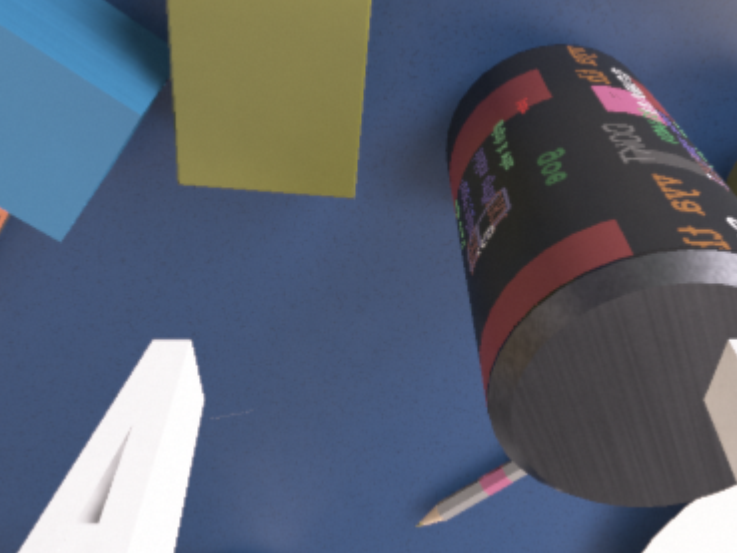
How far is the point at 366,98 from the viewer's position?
23.8cm

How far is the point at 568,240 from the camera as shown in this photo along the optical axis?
14.3 cm

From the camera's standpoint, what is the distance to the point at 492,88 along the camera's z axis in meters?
0.215

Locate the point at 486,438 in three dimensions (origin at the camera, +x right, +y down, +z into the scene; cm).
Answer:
(5.0, 6.9, 32.4)

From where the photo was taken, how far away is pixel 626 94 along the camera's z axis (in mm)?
192

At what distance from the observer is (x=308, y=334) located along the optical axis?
29.3 centimetres

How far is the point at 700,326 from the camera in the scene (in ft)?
0.438

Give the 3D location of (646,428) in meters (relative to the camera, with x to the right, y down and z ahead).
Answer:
(0.054, 0.029, 0.148)

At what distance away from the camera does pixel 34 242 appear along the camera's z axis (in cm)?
27.1

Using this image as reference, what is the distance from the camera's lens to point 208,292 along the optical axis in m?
0.282
